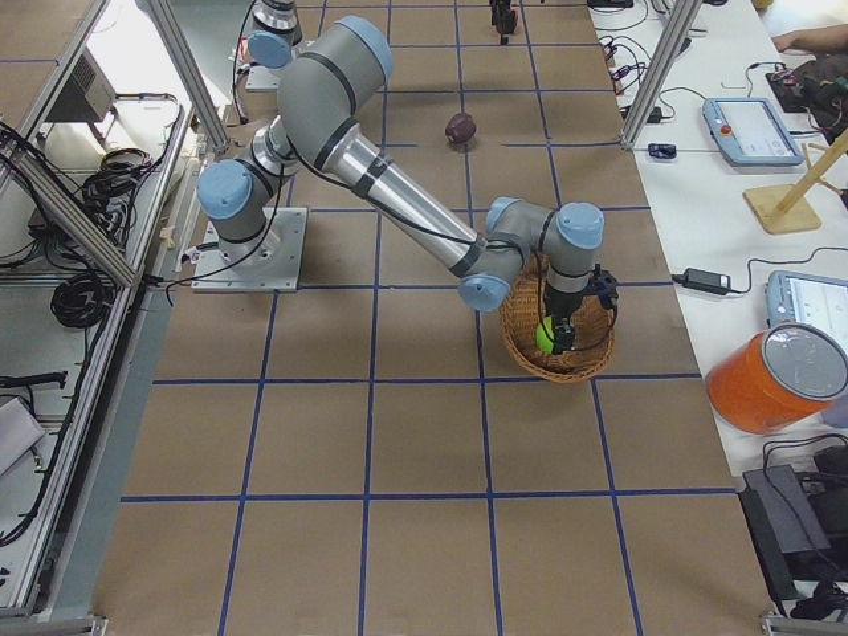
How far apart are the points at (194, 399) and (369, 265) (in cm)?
49.7
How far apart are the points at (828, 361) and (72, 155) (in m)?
2.93
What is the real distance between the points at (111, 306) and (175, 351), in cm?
105.2
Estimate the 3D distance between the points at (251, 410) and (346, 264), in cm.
41.3
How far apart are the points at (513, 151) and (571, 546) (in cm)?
102.6
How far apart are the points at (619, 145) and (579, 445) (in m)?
0.89
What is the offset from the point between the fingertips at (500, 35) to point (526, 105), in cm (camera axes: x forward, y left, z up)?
10.0, -9.7, -15.9
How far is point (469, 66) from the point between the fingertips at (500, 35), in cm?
22.7
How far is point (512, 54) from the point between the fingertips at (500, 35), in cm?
24.8
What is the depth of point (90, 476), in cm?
175.7
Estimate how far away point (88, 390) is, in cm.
175.6
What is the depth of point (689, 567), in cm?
88.2
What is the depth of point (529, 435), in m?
1.00
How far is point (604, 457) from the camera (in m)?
0.98
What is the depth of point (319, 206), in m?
1.31
